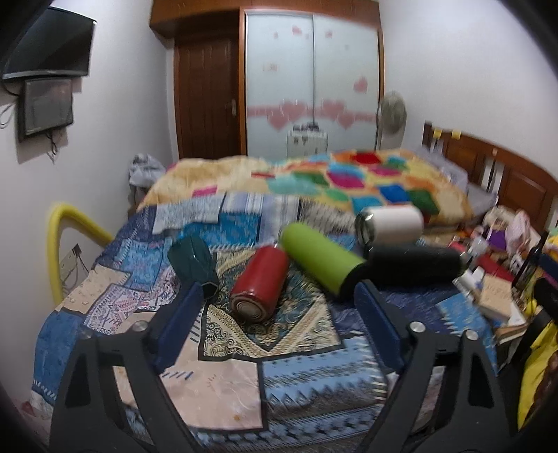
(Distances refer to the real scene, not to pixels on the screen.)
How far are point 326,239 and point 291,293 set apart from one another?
10.3 centimetres

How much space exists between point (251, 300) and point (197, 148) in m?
2.78

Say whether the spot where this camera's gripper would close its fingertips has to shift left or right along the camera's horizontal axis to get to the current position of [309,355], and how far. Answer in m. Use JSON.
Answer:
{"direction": "right", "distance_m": 0.034}

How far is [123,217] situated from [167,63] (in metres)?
2.12

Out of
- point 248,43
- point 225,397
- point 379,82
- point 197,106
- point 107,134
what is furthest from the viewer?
point 197,106

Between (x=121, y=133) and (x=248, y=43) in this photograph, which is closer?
(x=121, y=133)

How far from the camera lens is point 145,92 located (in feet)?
5.20

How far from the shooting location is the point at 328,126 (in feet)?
6.74

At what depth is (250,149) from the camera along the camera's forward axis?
6.921 ft

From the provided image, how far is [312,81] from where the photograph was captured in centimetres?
180.9

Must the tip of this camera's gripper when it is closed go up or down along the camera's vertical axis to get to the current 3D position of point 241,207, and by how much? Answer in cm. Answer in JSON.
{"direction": "up", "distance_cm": 8.3}

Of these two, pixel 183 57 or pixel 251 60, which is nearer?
pixel 251 60

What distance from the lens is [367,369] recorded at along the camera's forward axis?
0.622 feet

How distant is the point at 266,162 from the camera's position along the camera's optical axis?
114.2 centimetres

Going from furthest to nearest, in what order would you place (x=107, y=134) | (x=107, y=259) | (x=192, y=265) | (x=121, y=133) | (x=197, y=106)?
(x=197, y=106) → (x=121, y=133) → (x=107, y=134) → (x=107, y=259) → (x=192, y=265)

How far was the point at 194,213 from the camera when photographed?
23.97 inches

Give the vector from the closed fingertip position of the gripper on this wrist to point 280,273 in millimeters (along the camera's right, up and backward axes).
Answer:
(1, -36, -172)

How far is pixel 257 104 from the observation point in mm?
1895

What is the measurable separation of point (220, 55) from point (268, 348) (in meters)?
2.97

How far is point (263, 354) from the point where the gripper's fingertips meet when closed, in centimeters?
15.1

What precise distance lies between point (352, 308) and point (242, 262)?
20.6 centimetres

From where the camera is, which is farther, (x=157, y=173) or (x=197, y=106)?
(x=197, y=106)

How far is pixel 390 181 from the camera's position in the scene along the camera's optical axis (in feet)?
2.91

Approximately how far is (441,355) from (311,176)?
82.4cm

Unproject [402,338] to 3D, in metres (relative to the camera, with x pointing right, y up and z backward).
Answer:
(0.045, -0.042, -0.062)

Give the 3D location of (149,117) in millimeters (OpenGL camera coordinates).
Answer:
(-1386, 1144, -1766)

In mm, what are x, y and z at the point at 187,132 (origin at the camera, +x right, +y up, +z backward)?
(-1207, 1211, -2442)
